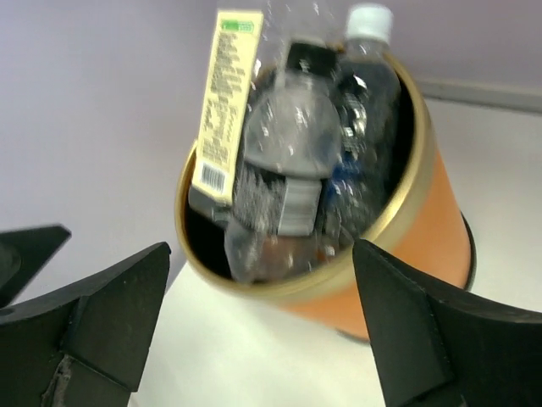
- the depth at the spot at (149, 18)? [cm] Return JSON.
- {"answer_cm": 49.1}
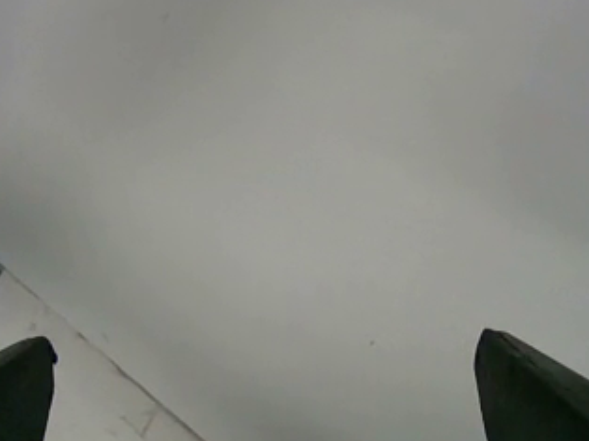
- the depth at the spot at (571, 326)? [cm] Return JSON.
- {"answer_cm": 27.4}
